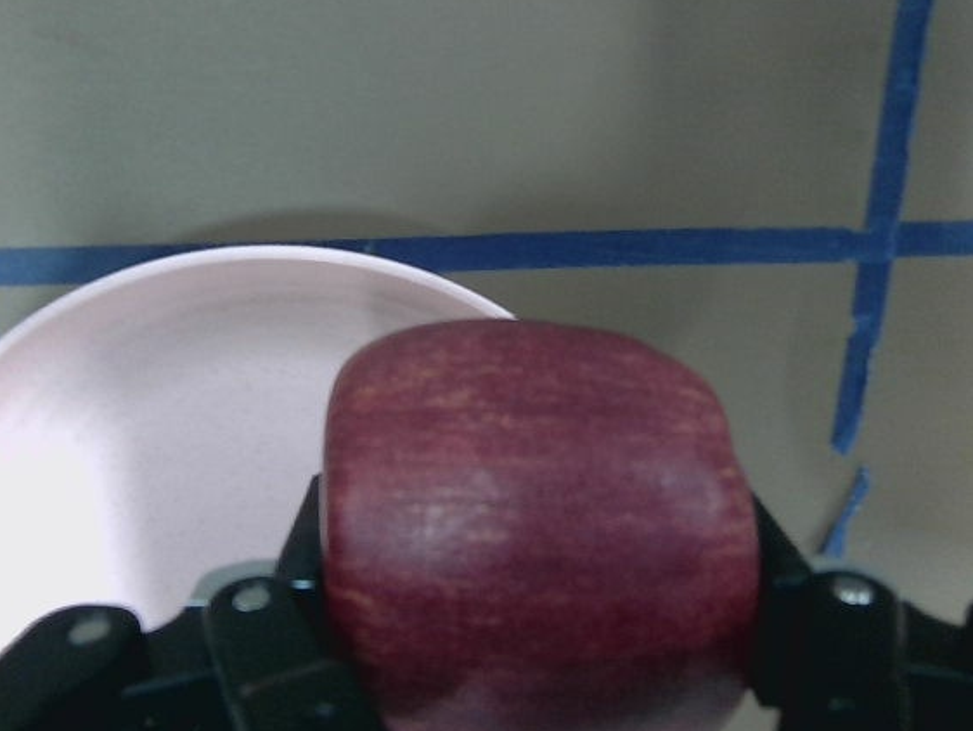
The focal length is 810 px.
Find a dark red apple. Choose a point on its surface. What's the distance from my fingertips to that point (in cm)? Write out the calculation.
Where the fingertips would meet: at (525, 515), depth ≈ 15.9 cm
Dark red apple: at (541, 537), depth ≈ 10.8 cm
Ahead = object depth - fingertip depth = 10.8 - 15.9 = -5.1 cm
Right of the fingertips ≈ -0.2 cm
Down from the fingertips ≈ -0.9 cm
Total distance = sqrt(ahead^2 + right^2 + down^2) = sqrt((-5.1)^2 + (-0.2)^2 + (-0.9)^2) = 5.2 cm
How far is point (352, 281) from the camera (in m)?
0.192
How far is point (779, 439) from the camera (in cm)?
23.7
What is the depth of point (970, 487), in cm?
24.7
